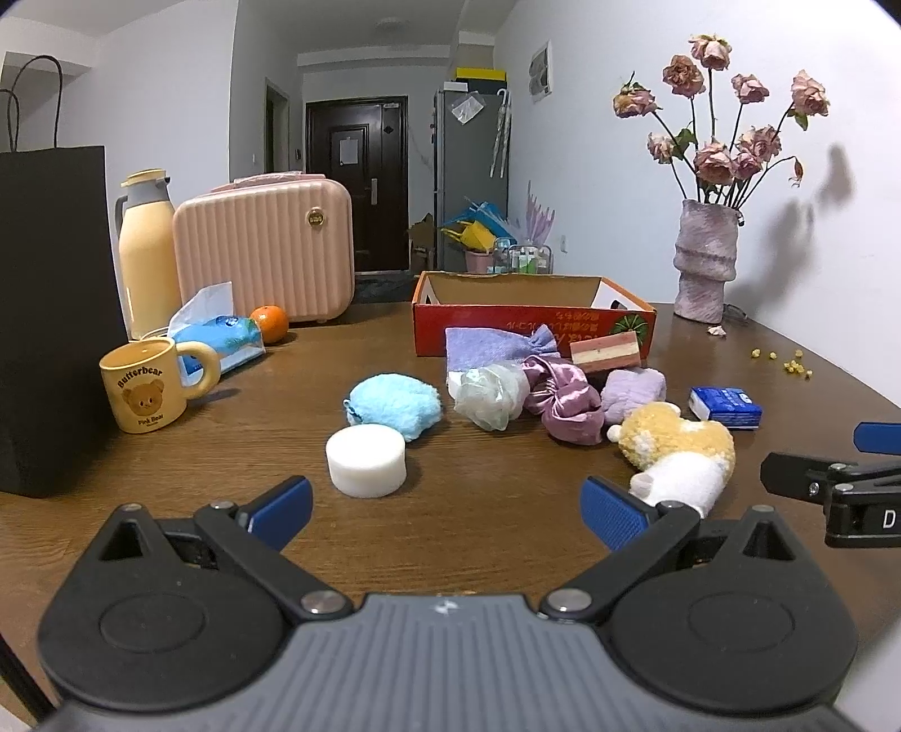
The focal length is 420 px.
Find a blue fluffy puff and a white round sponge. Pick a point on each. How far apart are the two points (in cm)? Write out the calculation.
Blue fluffy puff: at (398, 402), depth ≈ 36.6 cm
White round sponge: at (364, 456), depth ≈ 29.7 cm
Gap across the image ≈ 3.9 cm
Depth gap = 36.6 - 29.7 = 6.9 cm
Distance = √(gap across the image² + depth gap²) = √(3.9² + 6.9²) = 7.9 cm
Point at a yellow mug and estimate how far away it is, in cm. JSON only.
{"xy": [148, 394], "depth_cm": 35.3}
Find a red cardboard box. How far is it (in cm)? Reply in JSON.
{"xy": [602, 316], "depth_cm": 51.9}
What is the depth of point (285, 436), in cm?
37.3
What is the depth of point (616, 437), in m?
0.328
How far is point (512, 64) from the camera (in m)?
2.508
